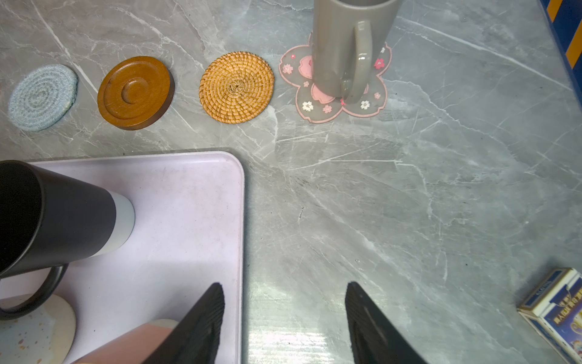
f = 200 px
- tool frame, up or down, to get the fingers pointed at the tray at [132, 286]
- To aim directly at the tray at [132, 286], the end effector must shift, in its own frame, down.
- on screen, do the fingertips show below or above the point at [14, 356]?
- In the camera image, the fingertips are above the point at [14, 356].
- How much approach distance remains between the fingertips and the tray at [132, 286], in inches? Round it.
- About 4 in.
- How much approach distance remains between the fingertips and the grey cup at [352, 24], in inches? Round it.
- About 6 in.
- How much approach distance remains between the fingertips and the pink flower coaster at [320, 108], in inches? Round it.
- About 9 in.
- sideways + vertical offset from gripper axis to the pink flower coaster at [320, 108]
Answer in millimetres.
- Move 51 mm to the right and 40 mm up.
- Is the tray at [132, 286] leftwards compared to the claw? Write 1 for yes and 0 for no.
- 1
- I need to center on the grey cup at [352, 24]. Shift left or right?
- Right, that's it.
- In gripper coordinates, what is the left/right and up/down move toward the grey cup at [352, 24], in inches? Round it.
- To line the gripper up with the grey cup at [352, 24] in its own frame, it should move 2 in to the right and 5 in up.
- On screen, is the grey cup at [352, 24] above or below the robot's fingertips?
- In the photo, the grey cup at [352, 24] is above the robot's fingertips.
